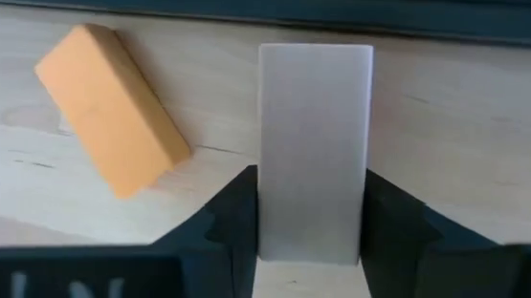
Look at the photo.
(1) The orange block at pixel (88, 73) is not as close as the pale wooden block at pixel (316, 76) to which side edge of the photo, left or right?
Solution: right
(2) In the camera view, does sliding the orange block at pixel (88, 73) toward the pale wooden block at pixel (316, 76) mean moving it right or left?
Solution: right
